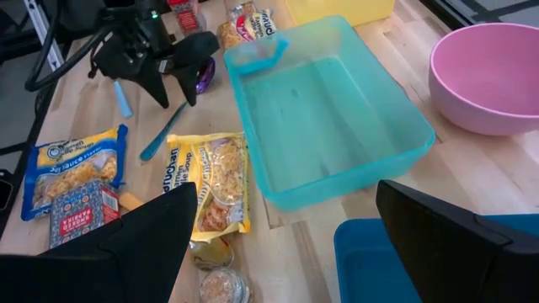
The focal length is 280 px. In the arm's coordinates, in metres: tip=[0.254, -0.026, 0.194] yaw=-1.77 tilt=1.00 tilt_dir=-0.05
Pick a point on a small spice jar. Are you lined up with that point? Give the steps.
Small spice jar: pixel (225, 289)
Spot straight below the gripper: (324, 285)
Gap right in the image ≈ -0.085 m
Gap up in the image ≈ -0.008 m
Image right, in the arm's axes = (cos(yaw), sin(yaw)) = (cos(-1.77), sin(-1.77)) = (-0.198, -0.980)
Image up, in the arm's axes = (-sin(yaw), cos(yaw)) = (0.980, -0.198)
Move = gap right × image right + gap up × image up = -0.085 × (-0.198, -0.980) + (-0.008) × (0.980, -0.198) = (0.009, 0.085) m
New position = tip + move = (0.254, -0.026) + (0.009, 0.085) = (0.263, 0.059) m
Length of the move = √(0.009² + 0.085²) = 0.085 m
Lined up (within 0.02 m)? 0.085 ≥ 0.02, so no
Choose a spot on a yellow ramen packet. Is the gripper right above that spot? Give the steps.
Yellow ramen packet: pixel (206, 163)
Spot straight below the gripper: (324, 285)
Gap right in the image ≈ -0.122 m
Gap up in the image ≈ 0.129 m
Image right, in the arm's axes = (cos(yaw), sin(yaw)) = (cos(-1.77), sin(-1.77)) = (-0.198, -0.980)
Image up, in the arm's axes = (-sin(yaw), cos(yaw)) = (0.980, -0.198)
Move = gap right × image right + gap up × image up = -0.122 × (-0.198, -0.980) + 0.129 × (0.980, -0.198) = (0.151, 0.094) m
New position = tip + move = (0.254, -0.026) + (0.151, 0.094) = (0.405, 0.068) m
Length of the move = √(0.151² + 0.094²) = 0.178 m
Lined up (within 0.02 m)? 0.178 ≥ 0.02, so no
